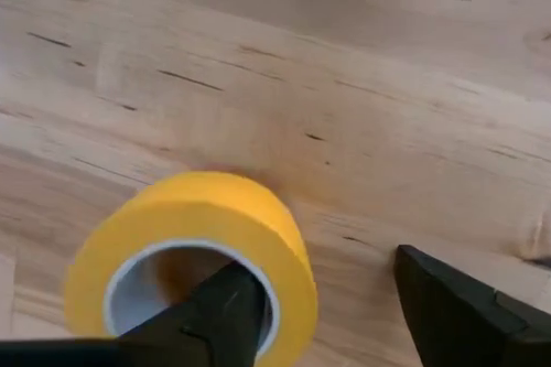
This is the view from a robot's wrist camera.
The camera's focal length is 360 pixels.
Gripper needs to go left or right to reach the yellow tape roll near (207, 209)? Left
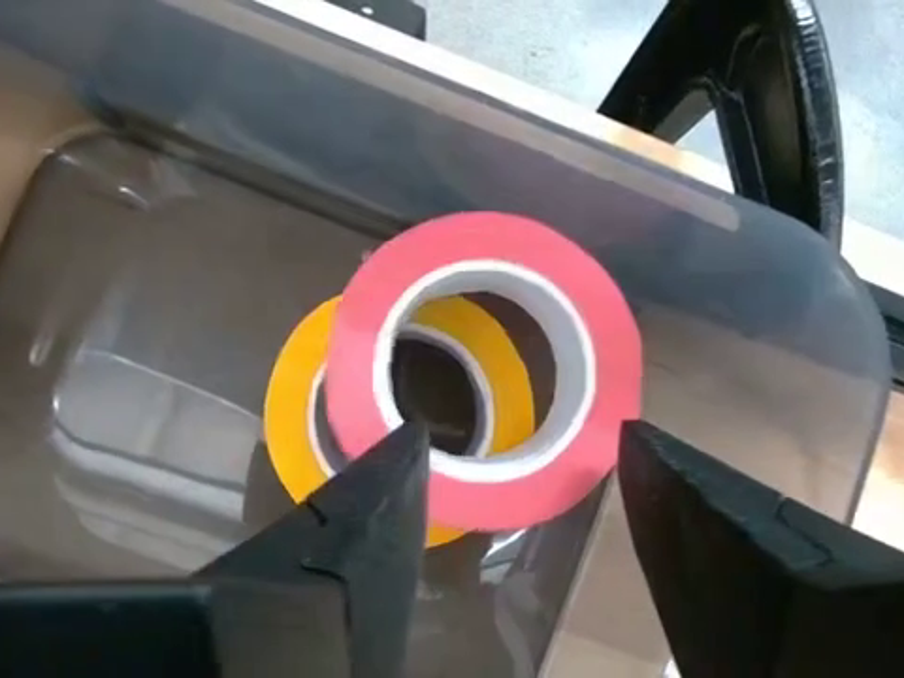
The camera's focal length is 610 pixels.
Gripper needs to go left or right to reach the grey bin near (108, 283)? Left
